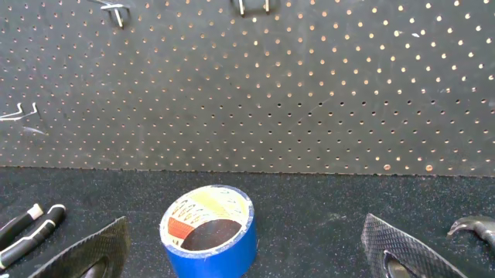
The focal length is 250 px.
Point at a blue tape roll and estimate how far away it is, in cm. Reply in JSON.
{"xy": [224, 261], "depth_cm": 21.4}
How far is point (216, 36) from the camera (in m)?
0.30
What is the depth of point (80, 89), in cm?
36.1
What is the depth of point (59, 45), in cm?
33.7
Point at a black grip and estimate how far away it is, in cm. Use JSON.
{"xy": [23, 246], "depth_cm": 29.0}
